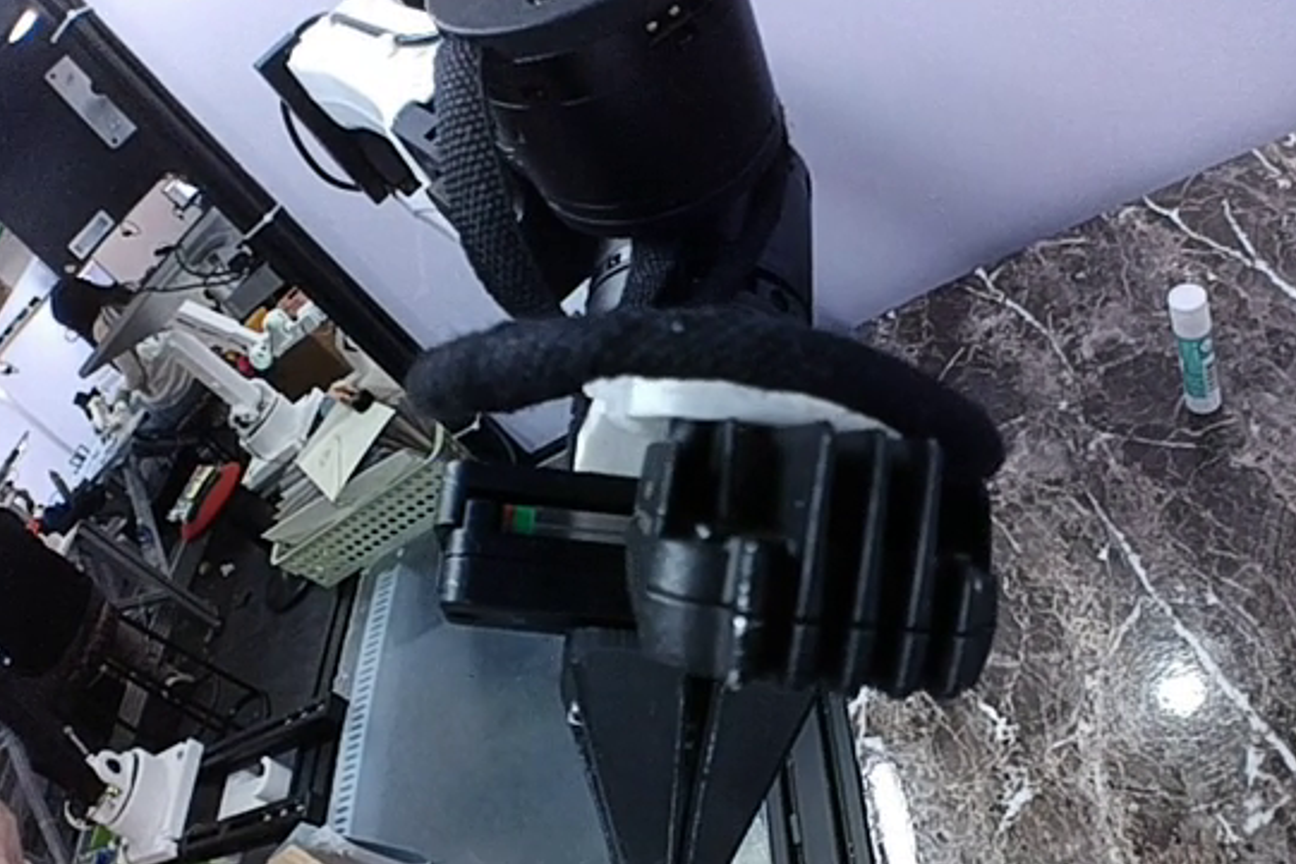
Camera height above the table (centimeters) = 40.8
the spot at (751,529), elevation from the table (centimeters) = 35.8
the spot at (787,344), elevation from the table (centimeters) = 36.9
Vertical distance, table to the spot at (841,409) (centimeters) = 36.2
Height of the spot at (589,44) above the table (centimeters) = 38.5
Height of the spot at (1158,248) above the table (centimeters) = 0.0
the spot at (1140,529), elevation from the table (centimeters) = 0.0
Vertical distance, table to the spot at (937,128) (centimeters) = 11.3
